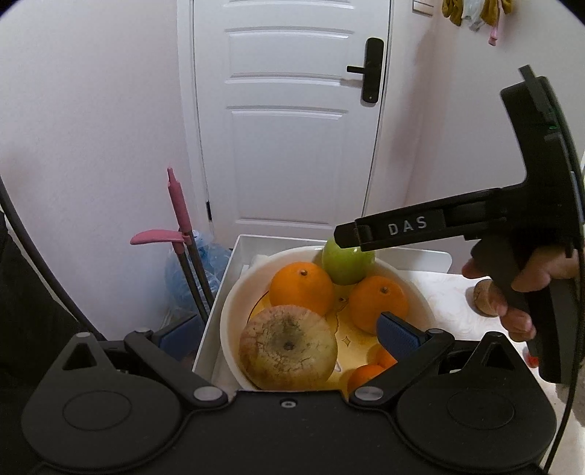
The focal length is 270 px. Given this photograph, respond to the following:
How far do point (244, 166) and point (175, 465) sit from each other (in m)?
1.189

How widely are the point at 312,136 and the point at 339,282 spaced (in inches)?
36.05

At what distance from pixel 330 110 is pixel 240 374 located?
1.017m

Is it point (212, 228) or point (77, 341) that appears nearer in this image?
point (77, 341)

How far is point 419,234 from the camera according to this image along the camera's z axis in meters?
0.135

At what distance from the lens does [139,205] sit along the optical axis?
785 millimetres

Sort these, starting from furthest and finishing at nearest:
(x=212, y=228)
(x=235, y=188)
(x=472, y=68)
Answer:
(x=212, y=228) → (x=235, y=188) → (x=472, y=68)

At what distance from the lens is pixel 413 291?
0.254 m

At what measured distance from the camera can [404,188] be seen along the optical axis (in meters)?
1.135

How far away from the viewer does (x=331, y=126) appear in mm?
989

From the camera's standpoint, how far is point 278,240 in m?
0.303

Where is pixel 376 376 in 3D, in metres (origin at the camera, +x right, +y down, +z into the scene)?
(0.024, 0.034, 0.068)

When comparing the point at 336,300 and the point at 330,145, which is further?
the point at 330,145

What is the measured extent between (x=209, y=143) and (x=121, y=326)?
31.66 inches

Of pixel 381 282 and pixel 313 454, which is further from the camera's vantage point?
pixel 381 282

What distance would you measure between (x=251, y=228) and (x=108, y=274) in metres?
0.800

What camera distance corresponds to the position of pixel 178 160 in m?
1.017

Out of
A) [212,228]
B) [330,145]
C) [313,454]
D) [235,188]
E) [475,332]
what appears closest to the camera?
[313,454]

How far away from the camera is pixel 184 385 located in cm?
6.3

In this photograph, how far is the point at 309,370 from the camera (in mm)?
167

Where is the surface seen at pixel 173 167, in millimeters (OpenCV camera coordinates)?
(-464, -347, 982)

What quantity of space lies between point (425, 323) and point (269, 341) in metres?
0.151

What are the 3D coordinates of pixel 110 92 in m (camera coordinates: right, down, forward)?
(-0.476, -0.430, 0.512)
